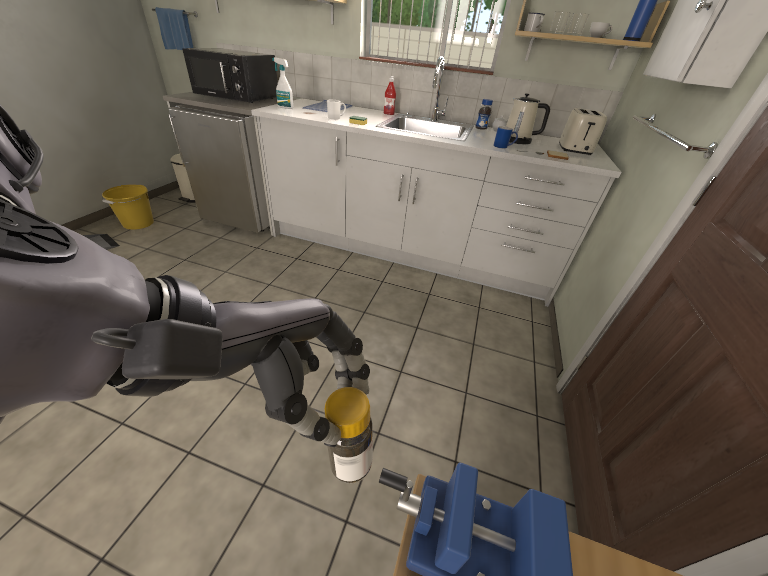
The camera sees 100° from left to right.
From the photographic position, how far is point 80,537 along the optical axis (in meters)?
1.035

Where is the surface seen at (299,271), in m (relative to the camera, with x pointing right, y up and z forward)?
(-0.589, 0.115, 2.256)

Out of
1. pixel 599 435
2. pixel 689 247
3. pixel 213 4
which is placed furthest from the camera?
pixel 213 4

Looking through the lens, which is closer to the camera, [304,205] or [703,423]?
[703,423]

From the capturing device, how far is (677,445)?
830 mm

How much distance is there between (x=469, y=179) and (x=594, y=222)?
28.42 inches

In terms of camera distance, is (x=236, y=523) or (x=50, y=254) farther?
(x=236, y=523)

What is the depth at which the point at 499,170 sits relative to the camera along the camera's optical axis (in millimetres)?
1789

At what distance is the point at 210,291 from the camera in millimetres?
2015

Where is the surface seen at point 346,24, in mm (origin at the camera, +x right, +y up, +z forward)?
(-247, 1733, 2129)

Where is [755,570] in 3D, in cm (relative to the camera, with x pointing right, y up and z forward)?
(65.0, -49.4, 56.7)

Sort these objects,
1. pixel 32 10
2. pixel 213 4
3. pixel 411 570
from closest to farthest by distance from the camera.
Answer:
pixel 411 570, pixel 32 10, pixel 213 4

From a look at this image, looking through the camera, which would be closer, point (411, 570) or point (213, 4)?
point (411, 570)

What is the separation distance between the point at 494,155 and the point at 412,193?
522 mm

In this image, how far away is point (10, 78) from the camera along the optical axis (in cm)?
192.5

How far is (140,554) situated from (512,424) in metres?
1.438

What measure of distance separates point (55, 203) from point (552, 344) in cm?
345.5

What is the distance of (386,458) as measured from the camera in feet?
4.286

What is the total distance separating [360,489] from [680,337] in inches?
45.42

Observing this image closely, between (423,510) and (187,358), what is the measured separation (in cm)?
37.0

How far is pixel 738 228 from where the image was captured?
2.733 feet

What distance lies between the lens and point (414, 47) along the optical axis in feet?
9.812

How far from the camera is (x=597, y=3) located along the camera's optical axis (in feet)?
5.641
